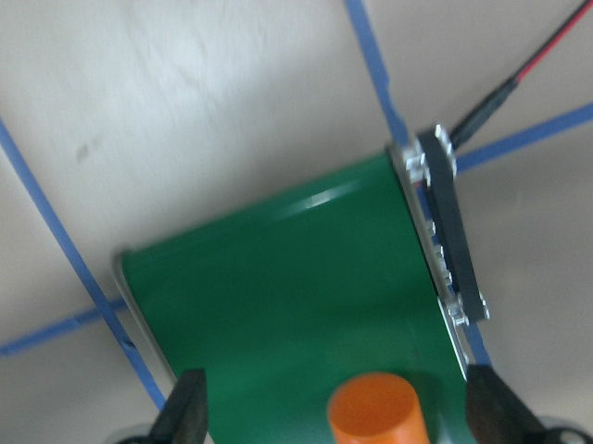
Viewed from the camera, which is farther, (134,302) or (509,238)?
(509,238)

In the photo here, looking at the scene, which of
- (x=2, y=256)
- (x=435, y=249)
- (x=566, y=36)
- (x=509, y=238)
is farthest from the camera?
(x=2, y=256)

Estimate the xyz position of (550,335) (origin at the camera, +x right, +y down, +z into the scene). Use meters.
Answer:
(0.178, 0.079, 0.302)

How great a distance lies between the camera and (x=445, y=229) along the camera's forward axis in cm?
22.0

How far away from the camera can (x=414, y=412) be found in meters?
0.221

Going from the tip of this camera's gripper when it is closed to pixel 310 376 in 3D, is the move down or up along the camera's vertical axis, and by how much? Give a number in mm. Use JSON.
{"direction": "down", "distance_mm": 26}

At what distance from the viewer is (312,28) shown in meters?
0.254

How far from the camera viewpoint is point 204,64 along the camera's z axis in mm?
264

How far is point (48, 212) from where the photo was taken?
29.8 cm

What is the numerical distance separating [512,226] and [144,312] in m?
0.233

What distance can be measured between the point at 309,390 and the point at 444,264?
10.3 centimetres

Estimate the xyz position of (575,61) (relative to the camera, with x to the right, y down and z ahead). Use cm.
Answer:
(16.2, -9.5, 25.0)

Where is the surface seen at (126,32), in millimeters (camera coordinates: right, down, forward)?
(-105, -117, 262)

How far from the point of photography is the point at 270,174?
280 mm

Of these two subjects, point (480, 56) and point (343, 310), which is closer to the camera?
point (343, 310)

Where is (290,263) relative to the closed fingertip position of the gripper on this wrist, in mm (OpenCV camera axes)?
(-17, -37, 57)

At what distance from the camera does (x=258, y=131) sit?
273mm

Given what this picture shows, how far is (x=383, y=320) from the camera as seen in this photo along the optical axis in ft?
0.736

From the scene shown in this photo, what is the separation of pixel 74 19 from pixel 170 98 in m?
0.073

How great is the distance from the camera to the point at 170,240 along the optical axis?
0.224 m

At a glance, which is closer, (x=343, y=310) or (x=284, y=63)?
(x=343, y=310)

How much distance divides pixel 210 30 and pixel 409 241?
17.2cm

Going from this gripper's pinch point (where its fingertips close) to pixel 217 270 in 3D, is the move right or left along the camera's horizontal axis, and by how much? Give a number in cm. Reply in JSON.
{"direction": "left", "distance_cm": 5.4}

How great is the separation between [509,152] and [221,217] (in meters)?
0.182

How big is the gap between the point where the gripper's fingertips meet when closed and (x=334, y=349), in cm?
7.1

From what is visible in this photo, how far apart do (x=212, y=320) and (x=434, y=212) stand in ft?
0.422

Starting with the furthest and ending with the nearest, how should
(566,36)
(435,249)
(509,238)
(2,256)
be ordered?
(2,256) → (509,238) → (566,36) → (435,249)
